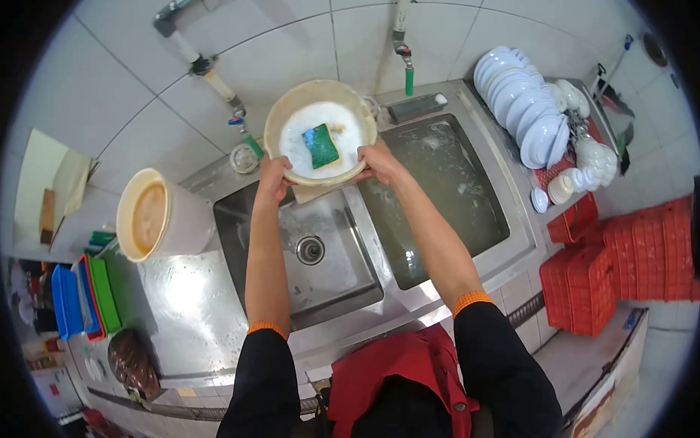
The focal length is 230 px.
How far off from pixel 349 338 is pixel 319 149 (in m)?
0.49

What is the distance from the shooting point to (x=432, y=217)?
1.240 ft

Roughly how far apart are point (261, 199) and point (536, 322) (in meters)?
2.00

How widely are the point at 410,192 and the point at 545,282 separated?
5.505 feet

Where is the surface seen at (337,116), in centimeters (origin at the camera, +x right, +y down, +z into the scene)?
(-3.1, -25.5, 53.8)

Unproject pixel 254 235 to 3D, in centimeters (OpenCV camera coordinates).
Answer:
(-17.2, 2.8, 39.1)

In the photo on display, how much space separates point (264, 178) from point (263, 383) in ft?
1.18

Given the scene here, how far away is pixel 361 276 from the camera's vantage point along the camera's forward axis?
0.90 m

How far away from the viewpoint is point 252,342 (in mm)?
299

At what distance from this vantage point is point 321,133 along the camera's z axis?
52.0 centimetres

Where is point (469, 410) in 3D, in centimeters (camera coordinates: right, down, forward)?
(13.0, 20.8, 16.2)

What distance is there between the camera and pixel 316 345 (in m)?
0.57

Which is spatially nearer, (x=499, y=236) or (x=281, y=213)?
(x=499, y=236)

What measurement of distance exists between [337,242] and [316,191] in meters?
0.38

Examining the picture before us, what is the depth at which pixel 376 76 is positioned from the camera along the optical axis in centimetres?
56.8

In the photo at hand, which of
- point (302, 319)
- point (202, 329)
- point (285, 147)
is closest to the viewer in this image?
point (285, 147)

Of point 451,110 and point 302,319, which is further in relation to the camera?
point 302,319

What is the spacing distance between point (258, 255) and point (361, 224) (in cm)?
32.1

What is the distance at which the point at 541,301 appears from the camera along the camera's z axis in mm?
1261

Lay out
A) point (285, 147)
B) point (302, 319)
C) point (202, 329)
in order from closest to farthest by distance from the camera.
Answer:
point (285, 147) → point (202, 329) → point (302, 319)

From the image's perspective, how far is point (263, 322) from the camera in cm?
32.3

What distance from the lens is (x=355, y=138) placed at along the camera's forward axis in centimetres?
53.4

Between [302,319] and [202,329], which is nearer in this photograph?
[202,329]
